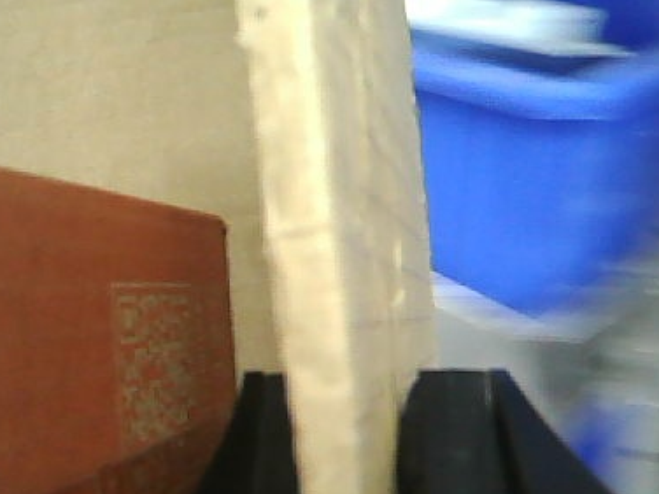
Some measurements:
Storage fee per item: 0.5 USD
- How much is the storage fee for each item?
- 0.5 USD
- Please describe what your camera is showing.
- A blurry close-up shows a pale beige upright object between dark gripper jaws, with a reddish-brown box bearing a pale square code on the left and a bright blue container on the right.
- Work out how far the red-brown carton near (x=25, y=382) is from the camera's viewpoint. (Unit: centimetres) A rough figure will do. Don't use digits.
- Twelve centimetres.
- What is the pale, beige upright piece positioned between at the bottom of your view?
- It is between the dark jaws of the gripper.
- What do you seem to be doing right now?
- I seem to be gripping or picking up a pale, beige block-like object.
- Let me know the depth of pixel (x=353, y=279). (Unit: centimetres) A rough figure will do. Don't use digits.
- Eight centimetres.
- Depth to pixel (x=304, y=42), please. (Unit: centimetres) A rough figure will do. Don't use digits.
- Seven centimetres.
